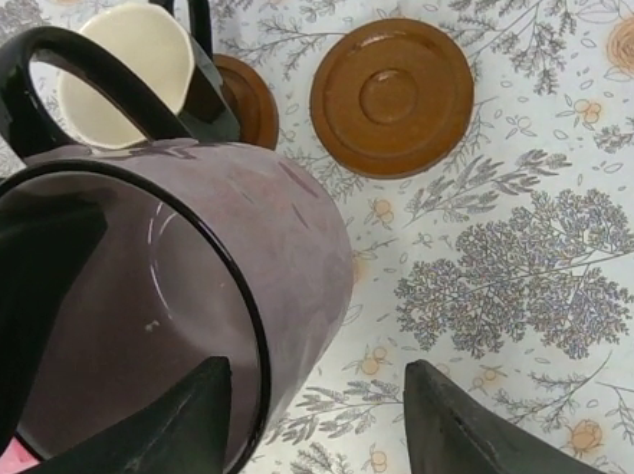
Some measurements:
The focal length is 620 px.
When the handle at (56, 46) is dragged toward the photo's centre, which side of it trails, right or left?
Left
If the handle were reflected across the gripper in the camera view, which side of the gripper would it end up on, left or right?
Right
